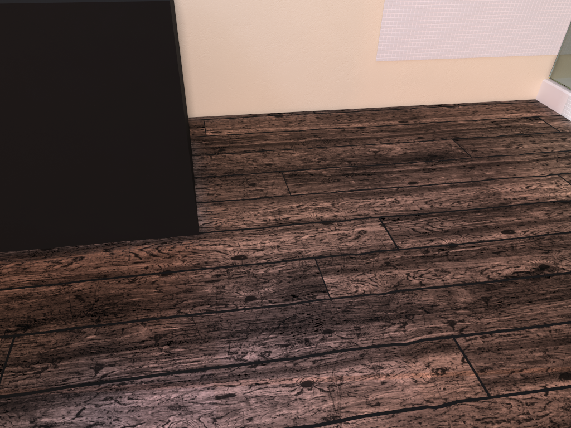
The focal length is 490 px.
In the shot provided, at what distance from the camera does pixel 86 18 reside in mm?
1261

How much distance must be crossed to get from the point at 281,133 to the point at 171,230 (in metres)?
0.98

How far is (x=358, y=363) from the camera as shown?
1.34 metres

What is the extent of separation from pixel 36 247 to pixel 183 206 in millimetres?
524

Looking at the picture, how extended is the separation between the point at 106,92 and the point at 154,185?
13.3 inches

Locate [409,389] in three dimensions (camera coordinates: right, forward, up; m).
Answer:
(0.32, 1.27, -0.40)

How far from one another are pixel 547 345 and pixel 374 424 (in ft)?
1.90

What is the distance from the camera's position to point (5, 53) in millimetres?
1274

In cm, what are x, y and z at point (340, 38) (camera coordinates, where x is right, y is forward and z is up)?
(28, 253, 100)

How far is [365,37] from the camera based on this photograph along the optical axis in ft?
8.35

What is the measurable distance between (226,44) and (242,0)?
22 centimetres

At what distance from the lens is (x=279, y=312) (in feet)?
4.85

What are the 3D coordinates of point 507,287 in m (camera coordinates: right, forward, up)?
(0.71, 1.58, -0.17)

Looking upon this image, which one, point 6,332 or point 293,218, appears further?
point 293,218

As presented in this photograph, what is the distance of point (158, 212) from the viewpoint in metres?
1.68

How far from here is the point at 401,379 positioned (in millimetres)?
1296

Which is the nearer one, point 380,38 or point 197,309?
point 197,309

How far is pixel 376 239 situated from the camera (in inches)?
69.9

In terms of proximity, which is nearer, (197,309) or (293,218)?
(197,309)

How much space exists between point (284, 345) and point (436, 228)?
81 centimetres

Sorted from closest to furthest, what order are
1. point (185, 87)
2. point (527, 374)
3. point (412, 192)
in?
1. point (527, 374)
2. point (412, 192)
3. point (185, 87)

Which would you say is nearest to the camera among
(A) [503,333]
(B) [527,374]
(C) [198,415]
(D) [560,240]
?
(C) [198,415]

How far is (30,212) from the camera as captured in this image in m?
1.59
